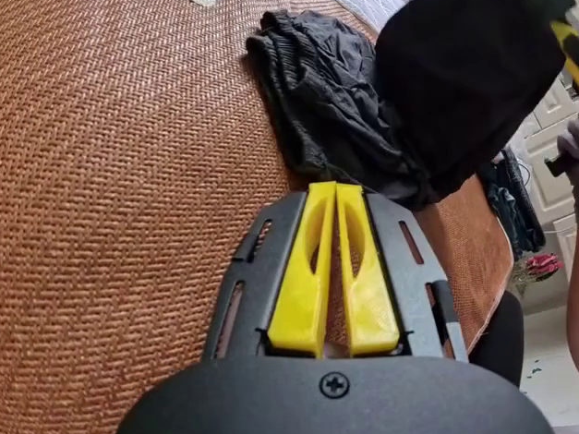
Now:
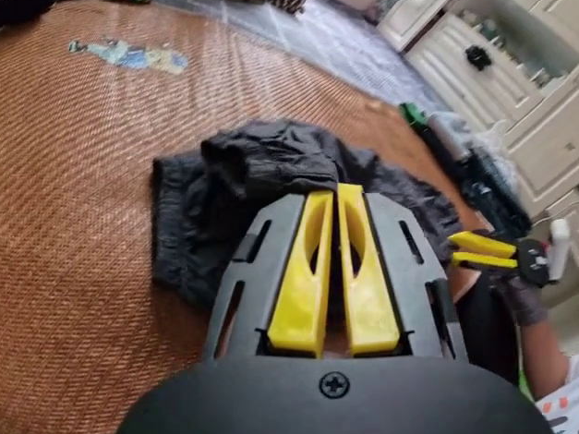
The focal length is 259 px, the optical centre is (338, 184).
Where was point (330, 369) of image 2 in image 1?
on the gripper
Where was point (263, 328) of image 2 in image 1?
on the gripper
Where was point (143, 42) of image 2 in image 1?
out of view
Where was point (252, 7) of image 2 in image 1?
out of view
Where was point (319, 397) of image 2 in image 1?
on the gripper
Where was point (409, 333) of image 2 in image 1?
on the gripper
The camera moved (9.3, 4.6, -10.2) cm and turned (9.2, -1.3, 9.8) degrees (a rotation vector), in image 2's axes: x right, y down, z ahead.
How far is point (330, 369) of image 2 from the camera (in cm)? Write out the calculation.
In image 1: it moves with the camera, so can't triangulate
Estimated depth ≈ 4.9 cm
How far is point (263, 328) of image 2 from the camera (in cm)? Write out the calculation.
In image 1: it moves with the camera, so can't triangulate
Estimated depth ≈ 6.2 cm
